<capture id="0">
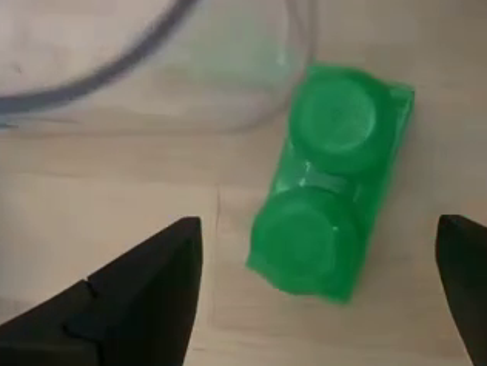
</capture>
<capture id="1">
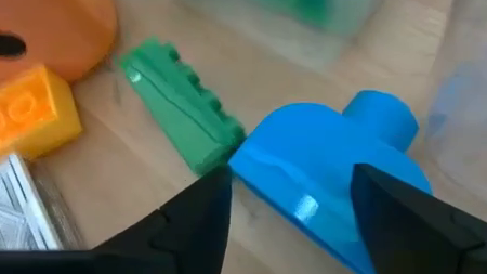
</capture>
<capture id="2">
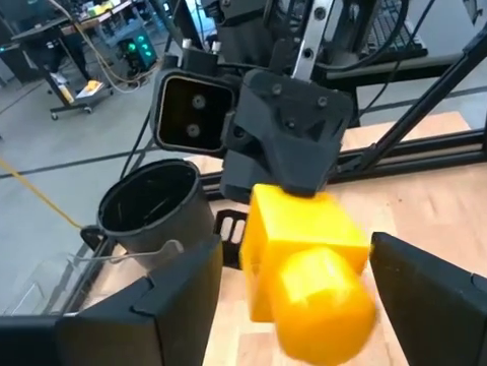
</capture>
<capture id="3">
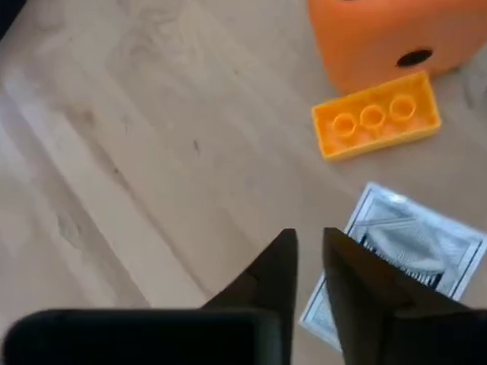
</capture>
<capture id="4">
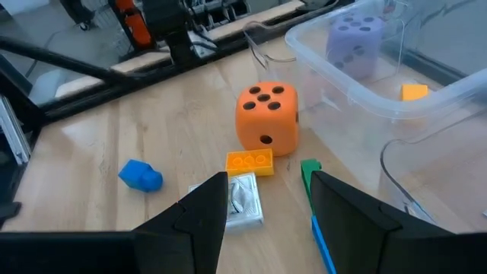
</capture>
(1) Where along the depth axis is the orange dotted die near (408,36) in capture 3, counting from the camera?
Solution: 0.131 meters.
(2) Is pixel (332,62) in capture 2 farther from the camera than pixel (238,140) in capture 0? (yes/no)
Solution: Yes.
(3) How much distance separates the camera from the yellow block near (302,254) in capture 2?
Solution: 0.096 meters.
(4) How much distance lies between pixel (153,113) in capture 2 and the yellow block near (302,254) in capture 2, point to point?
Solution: 0.146 meters.
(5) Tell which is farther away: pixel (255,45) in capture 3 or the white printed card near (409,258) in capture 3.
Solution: Pixel (255,45) in capture 3.
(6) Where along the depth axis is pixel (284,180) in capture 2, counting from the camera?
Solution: 0.122 meters.
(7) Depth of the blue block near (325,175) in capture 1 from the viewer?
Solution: 0.109 meters.
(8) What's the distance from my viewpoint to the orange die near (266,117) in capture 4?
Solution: 0.307 meters.
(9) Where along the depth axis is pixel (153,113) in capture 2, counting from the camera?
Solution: 0.205 meters.
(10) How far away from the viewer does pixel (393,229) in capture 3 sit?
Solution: 0.165 meters.
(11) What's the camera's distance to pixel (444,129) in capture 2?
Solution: 0.619 meters.
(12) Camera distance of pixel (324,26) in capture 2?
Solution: 0.176 meters.
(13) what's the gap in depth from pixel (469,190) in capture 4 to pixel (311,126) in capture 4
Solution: 0.113 meters.
